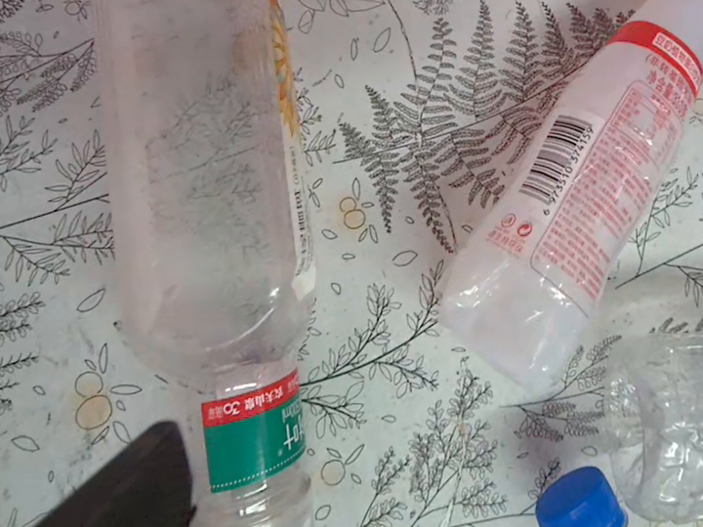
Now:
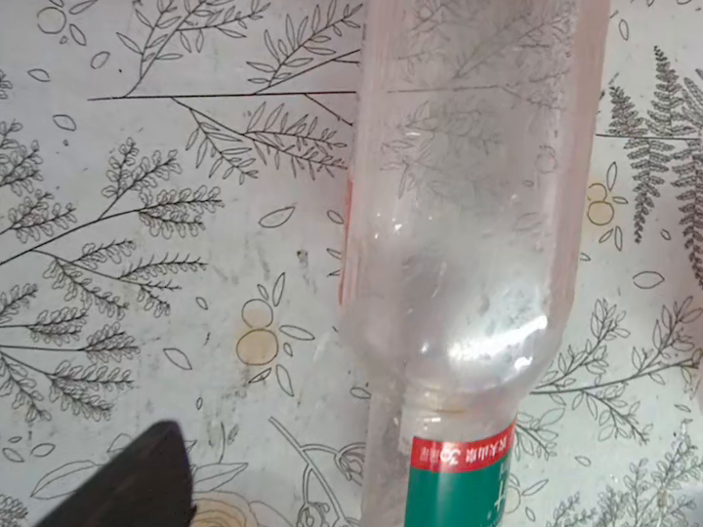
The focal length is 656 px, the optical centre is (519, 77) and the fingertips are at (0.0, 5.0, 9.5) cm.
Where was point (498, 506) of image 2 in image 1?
[290, 447]
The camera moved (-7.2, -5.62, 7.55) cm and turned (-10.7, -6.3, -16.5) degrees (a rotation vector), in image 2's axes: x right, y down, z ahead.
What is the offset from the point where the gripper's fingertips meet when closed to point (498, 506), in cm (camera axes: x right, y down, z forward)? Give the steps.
Match in image 1: (290, 447)
Lens distortion: small
Without the rotation = (290, 447) rotated by (10.7, 6.3, 16.5) degrees = (312, 231)
Disparity in y = 231 − 506 = -275 px
Pixels from centre = 231 − 77 = 154 px
Depth = (focal length × move down − pixels from centre × move ahead) / disparity = (656 × (-5.62) − 154 × 7.55) / (-275) = (-3686.72 − 1162.7) / (-275) = -4849.42 / (-275) = 17.6 cm
Right of the camera ≈ -0.5 cm
Down from the camera ≈ 10.8 cm
From the fingertips = (right, down, depth) − fingertips = (-0.5, 10.8, 17.6) − (0.0, 5.0, 9.5) = (-0.5, 5.8, 8.1) cm
Between the fingers? no
